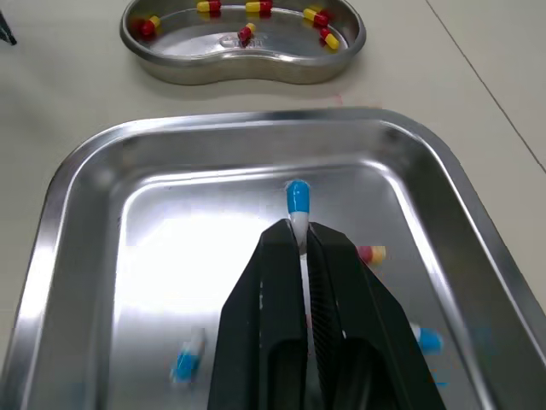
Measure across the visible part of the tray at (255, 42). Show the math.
True span ≈ 17.1 cm
Opposite edges: (124, 42), (364, 42)
Span in pixels = 364 - 124 = 240 px
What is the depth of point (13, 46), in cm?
24.9
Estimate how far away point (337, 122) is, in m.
0.197
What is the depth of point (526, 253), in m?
0.190
